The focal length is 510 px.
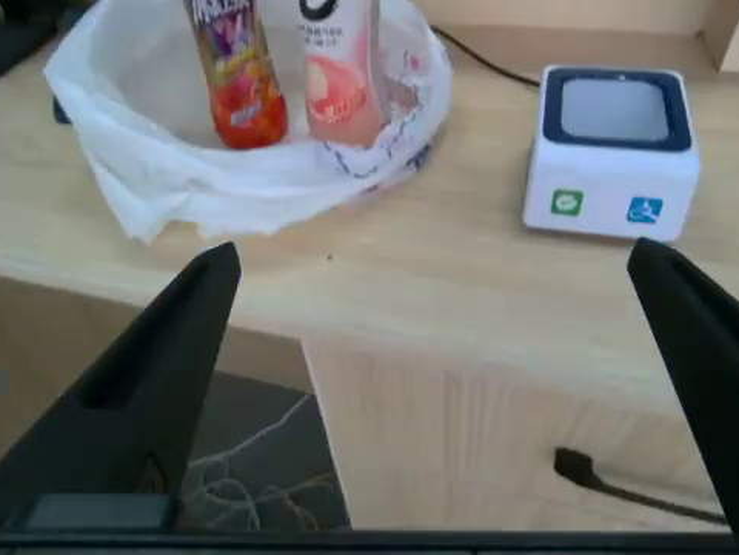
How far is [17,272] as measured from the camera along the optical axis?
0.358 m

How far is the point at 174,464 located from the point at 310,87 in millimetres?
346

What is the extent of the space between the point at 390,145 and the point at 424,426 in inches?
8.00

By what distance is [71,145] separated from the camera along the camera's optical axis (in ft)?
1.564

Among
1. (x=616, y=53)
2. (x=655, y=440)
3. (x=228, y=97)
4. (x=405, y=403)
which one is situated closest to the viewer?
(x=655, y=440)

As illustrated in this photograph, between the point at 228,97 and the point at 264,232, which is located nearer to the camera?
the point at 264,232

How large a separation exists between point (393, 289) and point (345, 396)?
0.310 feet

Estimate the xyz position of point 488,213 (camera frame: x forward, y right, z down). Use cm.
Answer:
(35.5, 8.5, -4.6)

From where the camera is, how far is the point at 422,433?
1.202 ft

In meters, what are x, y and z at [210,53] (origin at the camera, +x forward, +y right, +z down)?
(0.396, -0.123, -0.174)

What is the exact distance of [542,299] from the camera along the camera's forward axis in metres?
0.297

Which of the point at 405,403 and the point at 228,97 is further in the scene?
the point at 228,97

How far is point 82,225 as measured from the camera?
1.252 feet

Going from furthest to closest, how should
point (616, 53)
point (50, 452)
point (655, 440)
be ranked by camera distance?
point (616, 53), point (655, 440), point (50, 452)

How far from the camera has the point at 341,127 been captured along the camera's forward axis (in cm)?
38.9

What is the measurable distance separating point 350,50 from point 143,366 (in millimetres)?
321

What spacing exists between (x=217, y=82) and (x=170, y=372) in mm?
382

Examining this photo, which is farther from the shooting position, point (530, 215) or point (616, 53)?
point (616, 53)

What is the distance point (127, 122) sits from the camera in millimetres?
359

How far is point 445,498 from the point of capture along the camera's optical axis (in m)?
0.448

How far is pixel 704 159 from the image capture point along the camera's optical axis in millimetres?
386

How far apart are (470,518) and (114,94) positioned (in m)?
0.464

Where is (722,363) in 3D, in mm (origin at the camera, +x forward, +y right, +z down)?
(82, 61, 15)
